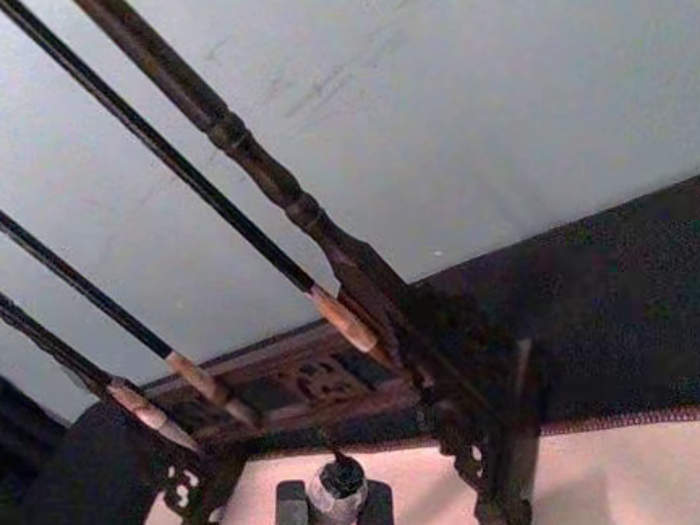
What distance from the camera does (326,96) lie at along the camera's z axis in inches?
15.99

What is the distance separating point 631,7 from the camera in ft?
1.038

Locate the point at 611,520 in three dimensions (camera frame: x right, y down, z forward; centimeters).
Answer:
(10.3, 10.2, 25.3)

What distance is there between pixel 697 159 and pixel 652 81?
0.054 m

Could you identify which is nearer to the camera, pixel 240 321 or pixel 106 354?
pixel 240 321

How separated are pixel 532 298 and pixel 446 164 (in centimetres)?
10.0

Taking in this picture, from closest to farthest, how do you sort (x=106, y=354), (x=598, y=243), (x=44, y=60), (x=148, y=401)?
(x=598, y=243) < (x=148, y=401) < (x=44, y=60) < (x=106, y=354)

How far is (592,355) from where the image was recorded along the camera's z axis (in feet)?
1.060

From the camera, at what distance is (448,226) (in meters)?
0.452

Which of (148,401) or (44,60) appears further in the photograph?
(44,60)

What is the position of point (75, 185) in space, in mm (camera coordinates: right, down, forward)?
(-244, -68, 553)

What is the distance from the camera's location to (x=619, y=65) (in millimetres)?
337

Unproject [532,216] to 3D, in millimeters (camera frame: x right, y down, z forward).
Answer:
(116, -29, 422)

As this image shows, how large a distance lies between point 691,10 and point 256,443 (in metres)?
0.389

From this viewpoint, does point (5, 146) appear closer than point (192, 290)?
Yes

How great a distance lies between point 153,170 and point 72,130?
0.072 m

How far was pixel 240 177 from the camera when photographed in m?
0.482

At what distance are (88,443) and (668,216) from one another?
2.424ft

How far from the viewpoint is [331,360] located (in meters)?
0.307

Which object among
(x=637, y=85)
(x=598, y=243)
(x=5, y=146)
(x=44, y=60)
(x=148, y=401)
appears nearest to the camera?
(x=637, y=85)

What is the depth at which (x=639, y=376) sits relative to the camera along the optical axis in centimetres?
29.5

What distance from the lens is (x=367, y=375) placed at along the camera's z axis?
12.35 inches

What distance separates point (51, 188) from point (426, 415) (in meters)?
0.454
